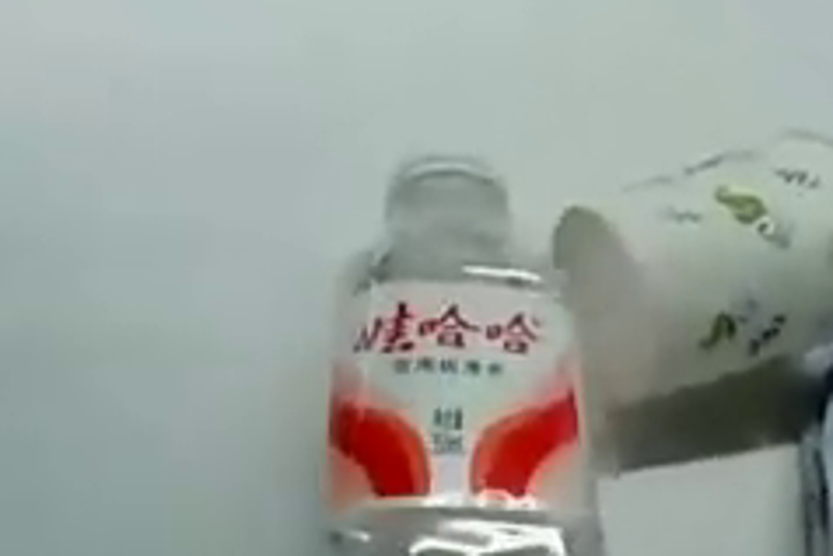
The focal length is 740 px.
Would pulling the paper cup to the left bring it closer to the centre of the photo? yes
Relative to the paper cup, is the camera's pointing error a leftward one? yes
